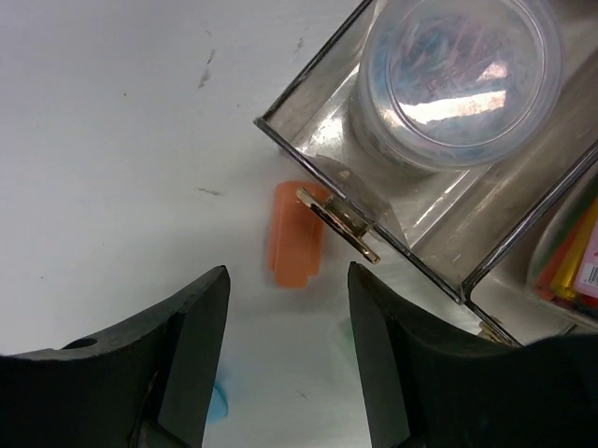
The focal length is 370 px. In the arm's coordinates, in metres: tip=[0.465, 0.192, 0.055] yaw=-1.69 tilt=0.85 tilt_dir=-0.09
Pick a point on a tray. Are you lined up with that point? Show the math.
Tray: at (462, 219)
Where the gripper would land, going straight down: (289, 270)
Error right in the image: about 0.076 m
Error up in the image: about 0.020 m
Image right, in the arm's axes = (cos(yaw), sin(yaw)) = (cos(-1.69), sin(-1.69)) = (-0.119, -0.993)
Image up, in the arm's axes = (-sin(yaw), cos(yaw)) = (0.993, -0.119)
Move = error right * image right + error up * image up = 0.076 * (-0.119, -0.993) + 0.020 * (0.993, -0.119) = (0.011, -0.078) m
New position = tip + move = (0.465, 0.192) + (0.011, -0.078) = (0.476, 0.114) m
Length of the move = sqrt(0.011^2 + (-0.078)^2) = 0.079 m
Lined up (within 0.02 m)? 0.079 >= 0.02, so no
